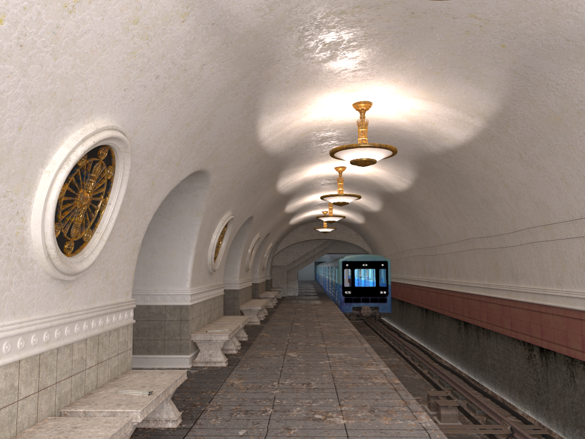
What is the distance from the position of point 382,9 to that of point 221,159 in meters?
3.10

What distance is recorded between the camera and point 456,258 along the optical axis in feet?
40.3

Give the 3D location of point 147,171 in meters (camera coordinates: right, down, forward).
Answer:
(-1.41, -0.47, 4.94)

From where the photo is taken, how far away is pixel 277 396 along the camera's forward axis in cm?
613

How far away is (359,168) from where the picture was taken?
12425mm

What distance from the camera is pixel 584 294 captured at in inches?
266

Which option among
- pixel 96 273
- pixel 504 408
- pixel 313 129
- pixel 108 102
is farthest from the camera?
pixel 504 408

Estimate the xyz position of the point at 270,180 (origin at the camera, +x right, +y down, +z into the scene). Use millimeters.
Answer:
(-475, -845, 10941)

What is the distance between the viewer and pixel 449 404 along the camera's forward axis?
8.82 metres

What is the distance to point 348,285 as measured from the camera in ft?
69.2

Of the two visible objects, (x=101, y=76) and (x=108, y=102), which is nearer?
(x=101, y=76)

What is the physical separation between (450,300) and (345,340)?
12.3 feet

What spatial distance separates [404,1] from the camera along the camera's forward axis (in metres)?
4.71

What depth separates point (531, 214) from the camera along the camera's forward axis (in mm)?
7818

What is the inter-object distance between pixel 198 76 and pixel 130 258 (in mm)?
1991

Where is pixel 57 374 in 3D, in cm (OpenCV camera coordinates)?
(-174, 115, 376)

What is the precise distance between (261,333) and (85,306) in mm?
8179

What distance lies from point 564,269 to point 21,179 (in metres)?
7.01

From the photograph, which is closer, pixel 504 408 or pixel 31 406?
pixel 31 406

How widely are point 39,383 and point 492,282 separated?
8.75 metres

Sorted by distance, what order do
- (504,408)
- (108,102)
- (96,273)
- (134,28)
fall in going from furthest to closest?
(504,408), (96,273), (108,102), (134,28)

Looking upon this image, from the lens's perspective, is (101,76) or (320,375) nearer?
(101,76)

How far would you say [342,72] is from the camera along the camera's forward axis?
631 centimetres
